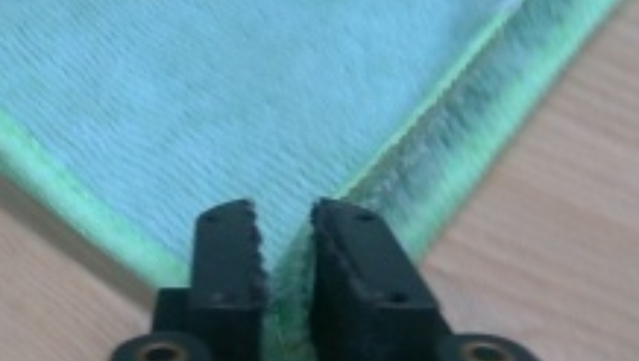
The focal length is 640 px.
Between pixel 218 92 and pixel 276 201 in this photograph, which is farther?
pixel 218 92

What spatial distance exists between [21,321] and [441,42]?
11.2cm

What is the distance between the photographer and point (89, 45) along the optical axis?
0.489 feet

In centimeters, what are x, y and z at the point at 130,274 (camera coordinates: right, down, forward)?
(-3.8, 1.9, 12.3)

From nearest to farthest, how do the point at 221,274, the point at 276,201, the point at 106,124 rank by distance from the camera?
the point at 221,274
the point at 276,201
the point at 106,124

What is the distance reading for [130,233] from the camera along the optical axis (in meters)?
0.123

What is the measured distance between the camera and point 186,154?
0.125 m

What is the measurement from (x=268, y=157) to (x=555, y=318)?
0.060 m

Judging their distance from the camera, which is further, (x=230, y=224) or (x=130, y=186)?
(x=130, y=186)

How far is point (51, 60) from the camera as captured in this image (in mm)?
145

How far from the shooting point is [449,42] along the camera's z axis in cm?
15.7

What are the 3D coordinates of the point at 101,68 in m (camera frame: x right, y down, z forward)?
(-0.052, -0.026, 0.146)

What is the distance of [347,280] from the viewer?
0.078 metres

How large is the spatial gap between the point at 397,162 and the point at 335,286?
0.141 ft

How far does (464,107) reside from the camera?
0.482 ft

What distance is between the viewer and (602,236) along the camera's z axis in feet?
0.426

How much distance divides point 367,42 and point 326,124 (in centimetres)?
2.9

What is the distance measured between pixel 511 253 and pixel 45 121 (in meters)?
0.101

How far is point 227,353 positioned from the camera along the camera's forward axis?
2.86 inches

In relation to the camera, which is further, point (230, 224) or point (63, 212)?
point (63, 212)

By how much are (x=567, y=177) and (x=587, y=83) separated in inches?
1.13

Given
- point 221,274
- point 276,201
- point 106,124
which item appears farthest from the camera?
point 106,124

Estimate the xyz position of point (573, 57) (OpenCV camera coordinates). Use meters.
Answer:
(0.058, -0.028, 0.160)
